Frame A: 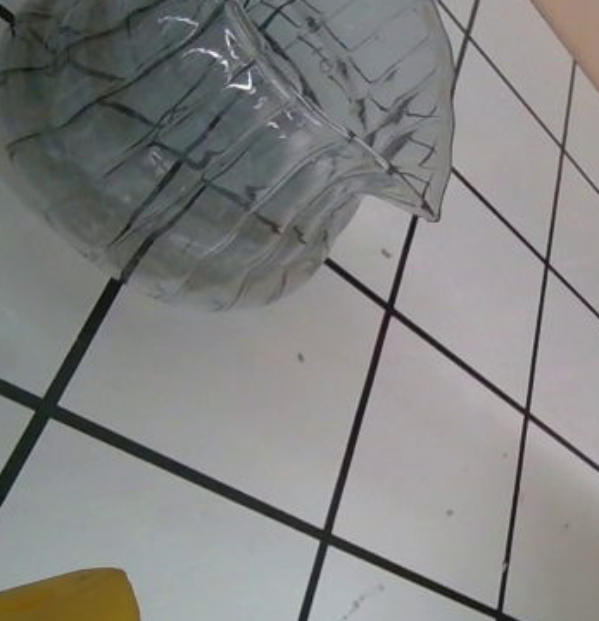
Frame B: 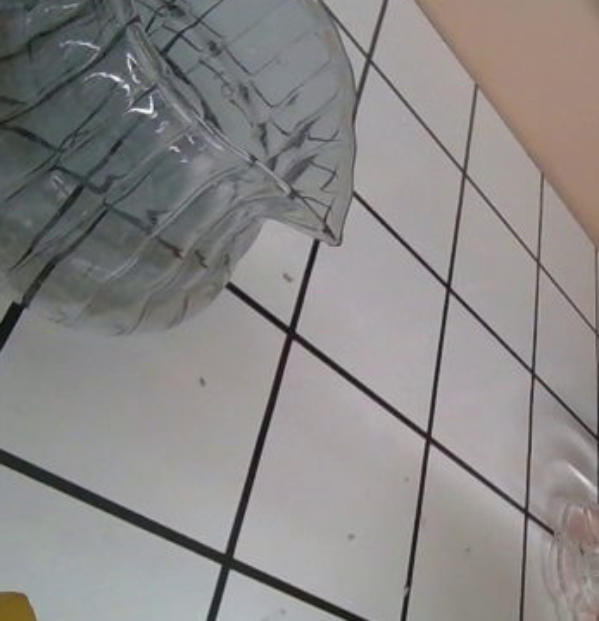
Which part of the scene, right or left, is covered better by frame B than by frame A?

right

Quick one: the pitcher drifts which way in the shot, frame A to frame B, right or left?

left

